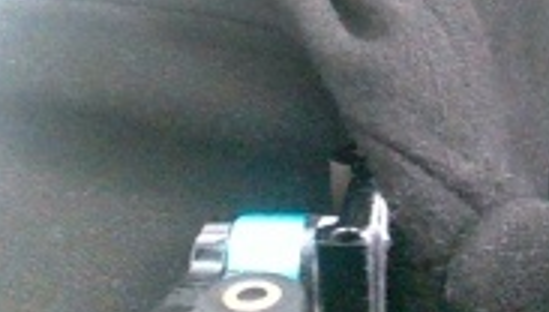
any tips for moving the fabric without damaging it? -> Pinch a loose fold gently and lift slowly so it doesn't snag.
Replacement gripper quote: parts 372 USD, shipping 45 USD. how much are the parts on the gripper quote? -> The parts are 372 USD.
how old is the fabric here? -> Can't tell from the photo.
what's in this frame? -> A blurry close-up of dark grey fabric with folds, with a bright cyan part and some black and clear hardware at the bottom.
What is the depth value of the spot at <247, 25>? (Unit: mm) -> 125 mm
